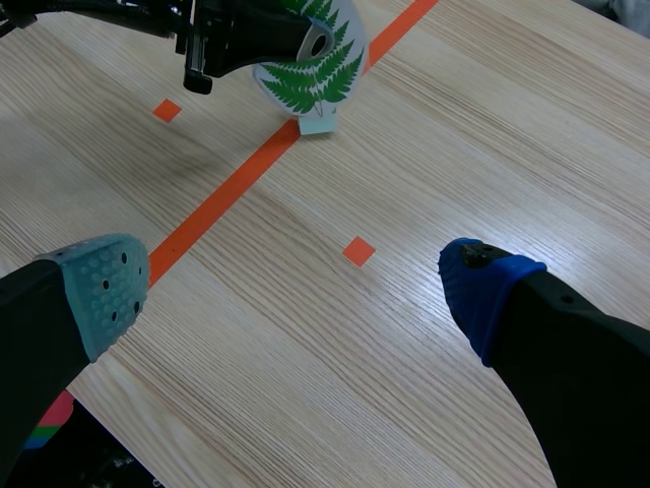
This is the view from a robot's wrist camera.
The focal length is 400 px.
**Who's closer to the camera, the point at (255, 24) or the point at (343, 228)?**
The point at (255, 24).

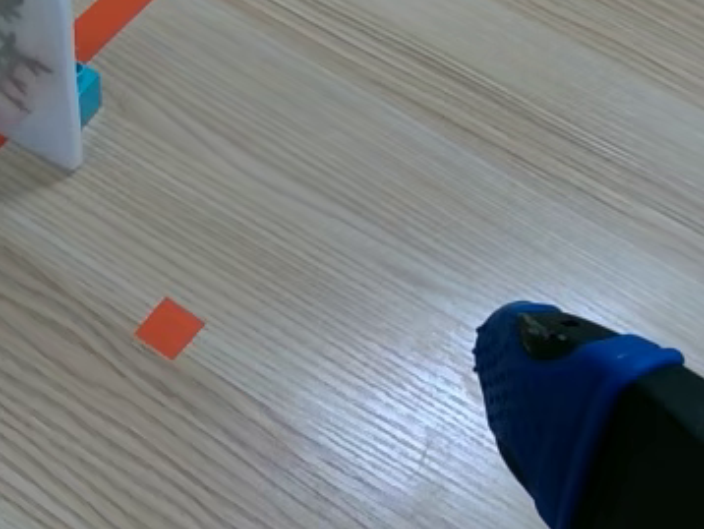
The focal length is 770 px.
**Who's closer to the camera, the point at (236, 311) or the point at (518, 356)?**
The point at (518, 356).

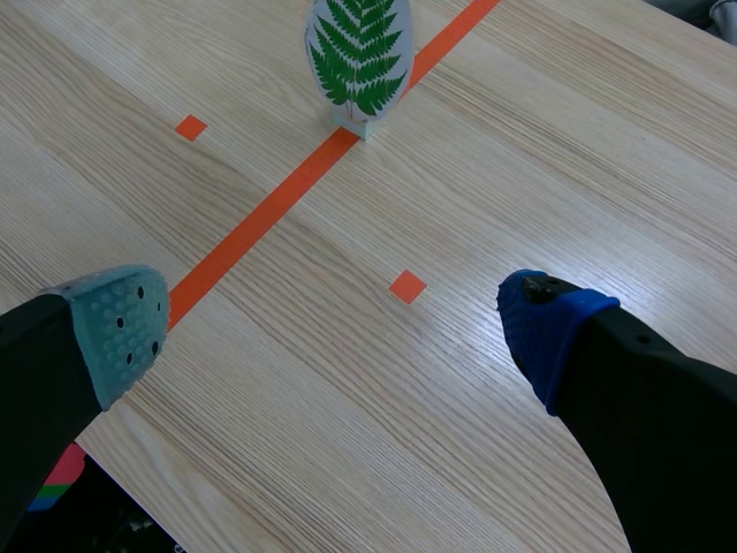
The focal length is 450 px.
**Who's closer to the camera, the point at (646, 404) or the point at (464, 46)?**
The point at (646, 404).

